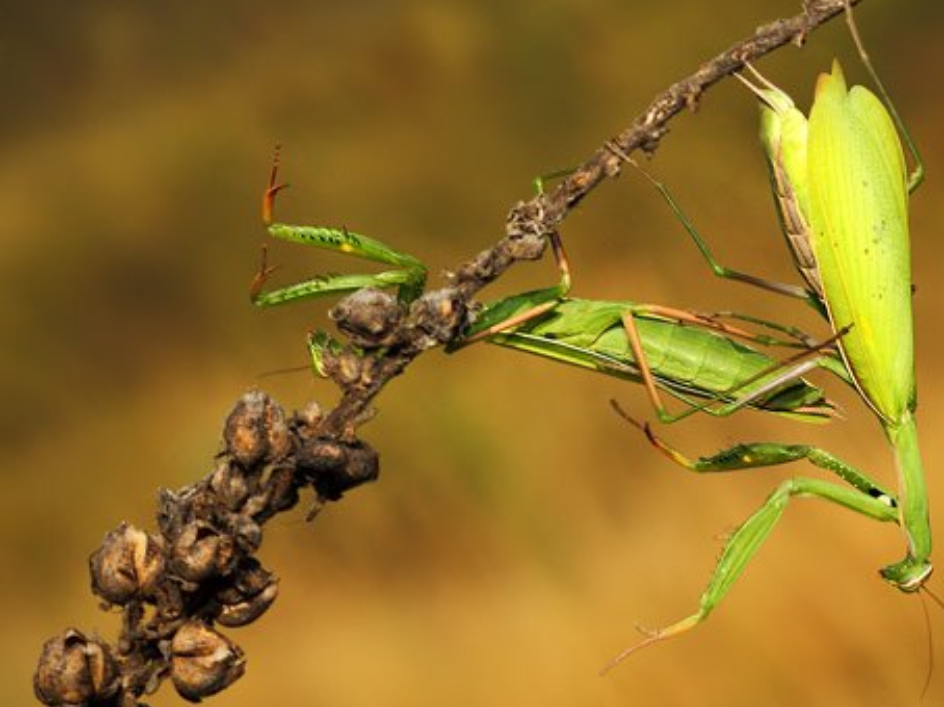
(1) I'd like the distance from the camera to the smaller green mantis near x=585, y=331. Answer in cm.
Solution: 24.4
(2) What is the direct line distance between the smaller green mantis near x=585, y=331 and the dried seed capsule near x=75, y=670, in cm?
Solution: 8.6
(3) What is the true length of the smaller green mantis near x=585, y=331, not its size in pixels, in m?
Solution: 0.071
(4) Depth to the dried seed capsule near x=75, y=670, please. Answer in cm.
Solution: 17.6
